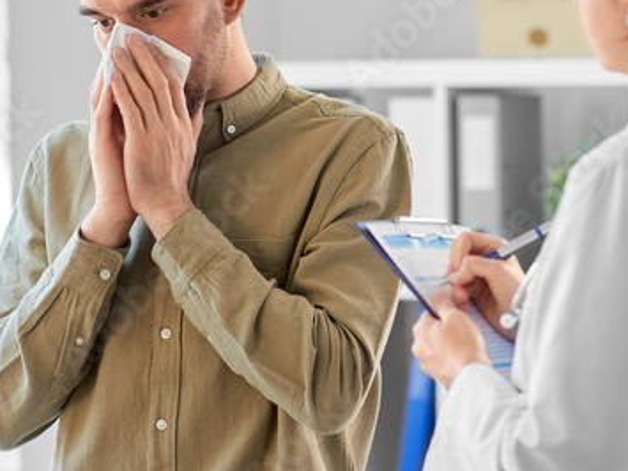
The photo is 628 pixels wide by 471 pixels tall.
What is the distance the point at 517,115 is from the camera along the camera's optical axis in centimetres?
378

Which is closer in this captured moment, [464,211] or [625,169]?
[625,169]

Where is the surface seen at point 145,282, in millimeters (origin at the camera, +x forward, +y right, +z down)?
(1911, -169, 47)

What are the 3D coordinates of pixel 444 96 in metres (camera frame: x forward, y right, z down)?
(3.71, 0.26, -0.27)

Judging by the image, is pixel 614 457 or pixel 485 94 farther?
pixel 485 94

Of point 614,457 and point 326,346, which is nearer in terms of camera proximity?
point 614,457

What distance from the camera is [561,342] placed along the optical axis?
1.38 meters

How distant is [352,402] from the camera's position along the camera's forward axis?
1.80m

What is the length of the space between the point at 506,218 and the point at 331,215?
1903 millimetres

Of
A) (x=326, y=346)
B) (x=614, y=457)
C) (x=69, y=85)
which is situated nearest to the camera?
(x=614, y=457)

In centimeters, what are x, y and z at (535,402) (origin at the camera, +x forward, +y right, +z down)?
(140, 16, 12)

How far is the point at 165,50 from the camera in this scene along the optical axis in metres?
1.84

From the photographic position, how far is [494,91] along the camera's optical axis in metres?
3.83

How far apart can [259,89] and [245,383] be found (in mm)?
308

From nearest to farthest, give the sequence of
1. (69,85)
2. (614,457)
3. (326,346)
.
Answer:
(614,457), (326,346), (69,85)

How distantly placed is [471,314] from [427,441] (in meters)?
1.98

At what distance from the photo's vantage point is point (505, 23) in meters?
3.80

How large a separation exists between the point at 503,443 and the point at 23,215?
2.53 feet

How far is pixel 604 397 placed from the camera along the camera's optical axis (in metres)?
1.37

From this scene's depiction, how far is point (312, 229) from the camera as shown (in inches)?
74.8

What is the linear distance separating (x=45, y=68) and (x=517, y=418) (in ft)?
7.00

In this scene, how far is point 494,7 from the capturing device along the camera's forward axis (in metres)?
3.81

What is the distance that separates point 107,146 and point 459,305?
1.34 feet
